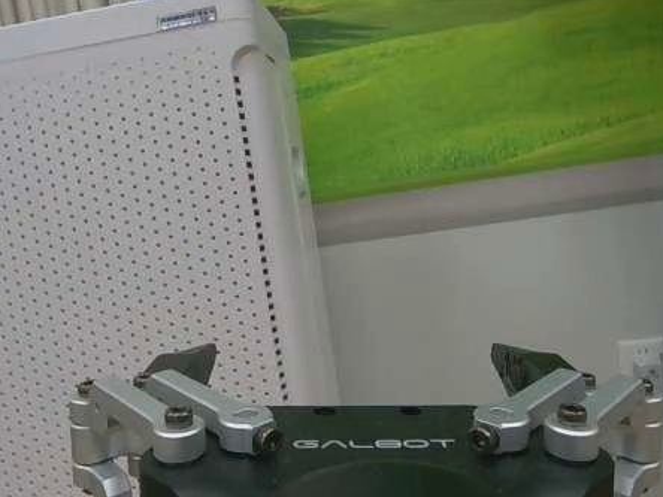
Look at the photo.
For point 559,85 versus point 111,287, closer to the camera is point 111,287.
Relative to the camera, point 608,100 sits at a depth of 41.9 inches.
The camera is separated from point 580,272 by 44.0 inches.
